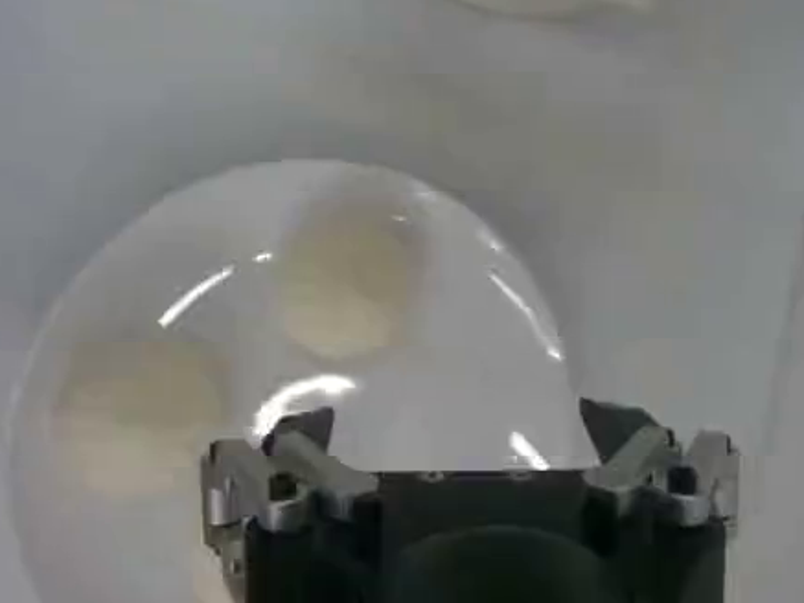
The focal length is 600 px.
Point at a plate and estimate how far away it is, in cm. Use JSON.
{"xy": [451, 398], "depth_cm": 37.2}
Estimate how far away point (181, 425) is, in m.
0.325
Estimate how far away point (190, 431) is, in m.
0.327
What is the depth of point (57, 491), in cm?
30.3
